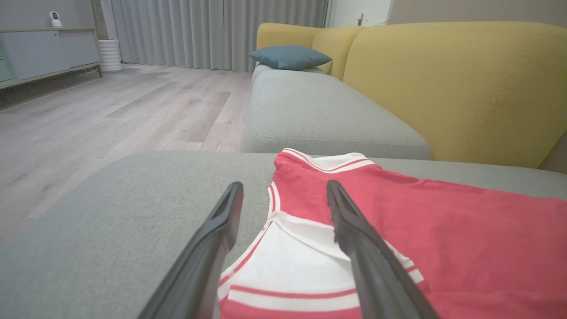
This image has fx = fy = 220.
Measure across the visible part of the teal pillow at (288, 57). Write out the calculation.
Real size ≈ 62.4 cm
Edges: (250, 57), (331, 57)
Size in pixels = 331 - 250 = 81 px
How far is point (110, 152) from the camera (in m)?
1.05
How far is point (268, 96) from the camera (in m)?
0.83
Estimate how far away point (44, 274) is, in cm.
18.4
